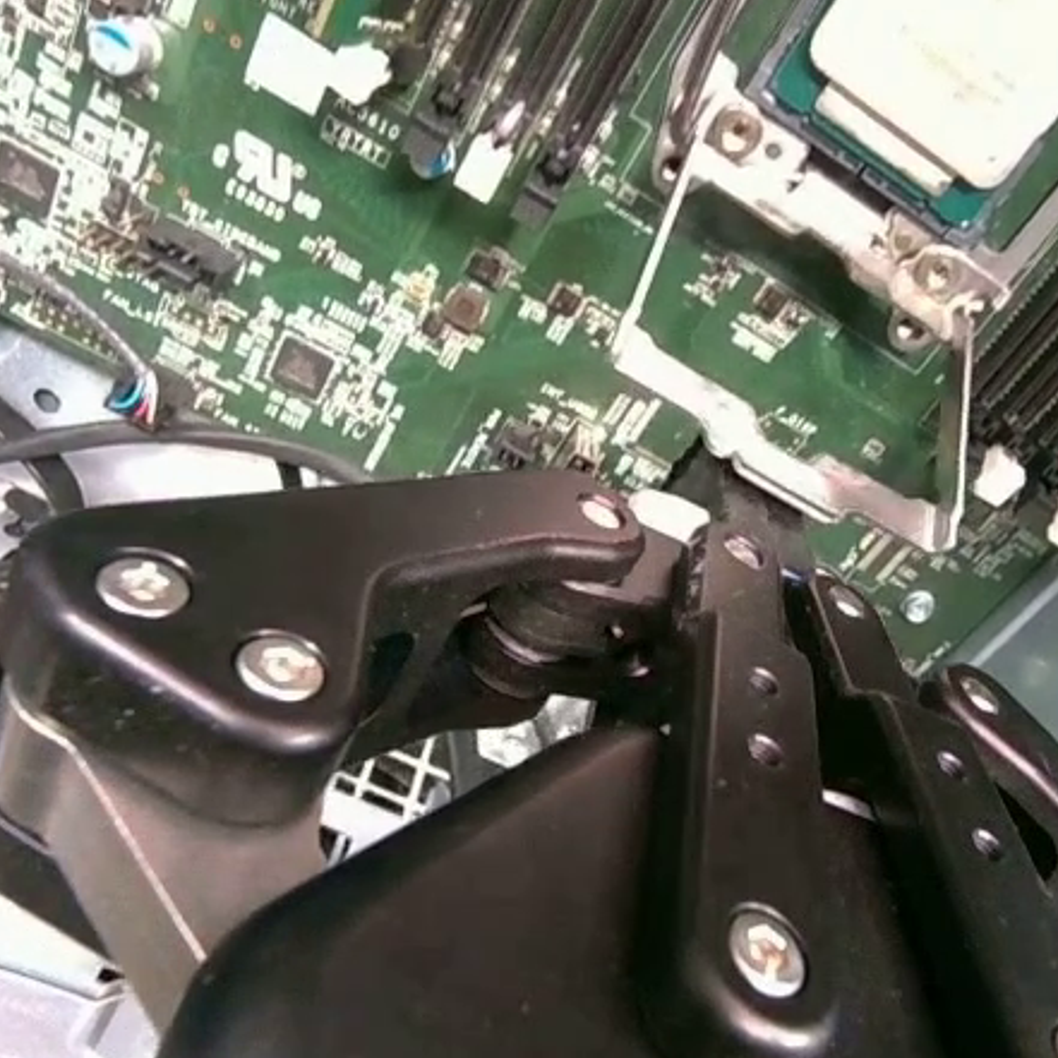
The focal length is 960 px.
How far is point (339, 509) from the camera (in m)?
0.090
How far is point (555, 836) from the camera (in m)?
0.071
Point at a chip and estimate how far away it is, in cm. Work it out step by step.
Location: (25, 181)
Opposite edges: (12, 207), (33, 153)
Apparent size = √((33 − 12)² + (207 − 153)²) = 58 px
Physical size ≈ 1.1 cm
Depth = focal length × physical size / apparent size = 960 × 1.1 / 58 = 18.2 cm
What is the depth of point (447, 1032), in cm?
5.4
